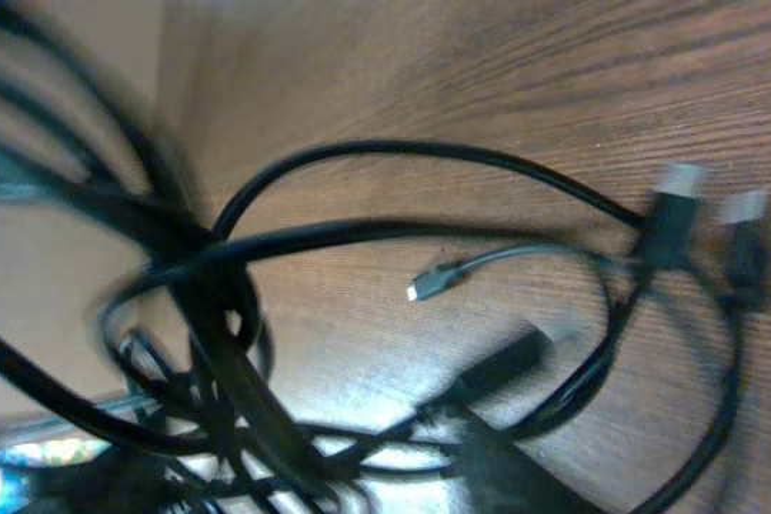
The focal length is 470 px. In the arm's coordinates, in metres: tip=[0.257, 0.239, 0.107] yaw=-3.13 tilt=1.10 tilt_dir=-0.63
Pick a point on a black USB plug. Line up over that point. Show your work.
Black USB plug: pixel (748, 256)
Going straight down, the gripper lands at: (615, 385)
Offset right in the image ≈ 0.039 m
Offset up in the image ≈ 0.040 m
Image right, in the arm's axes = (cos(yaw), sin(yaw)) = (cos(-3.13), sin(-3.13)) = (-1.000, -0.012)
Image up, in the arm's axes = (-sin(yaw), cos(yaw)) = (0.012, -1.000)
Move = offset right × image right + offset up × image up = 0.039 × (-1.000, -0.012) + 0.040 × (0.012, -1.000) = (-0.039, -0.040) m
Target = tip + move = (0.257, 0.239) + (-0.039, -0.040) = (0.218, 0.199) m
Length of the move = √((-0.039)² + (-0.040)²) = 0.056 m
Lined up already (within 0.02 m)? 0.056 ≥ 0.02, so no
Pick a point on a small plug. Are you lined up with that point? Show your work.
Small plug: pixel (660, 249)
Going straight down, the gripper lands at: (615, 385)
Offset right in the image ≈ 0.018 m
Offset up in the image ≈ 0.045 m
Image right, in the arm's axes = (cos(yaw), sin(yaw)) = (cos(-3.13), sin(-3.13)) = (-1.000, -0.012)
Image up, in the arm's axes = (-sin(yaw), cos(yaw)) = (0.012, -1.000)
Move = offset right × image right + offset up × image up = 0.018 × (-1.000, -0.012) + 0.045 × (0.012, -1.000) = (-0.017, -0.045) m
Target = tip + move = (0.257, 0.239) + (-0.017, -0.045) = (0.240, 0.194) m
Length of the move = √((-0.017)² + (-0.045)²) = 0.048 m
Lined up (within 0.02 m)? 0.048 ≥ 0.02, so no
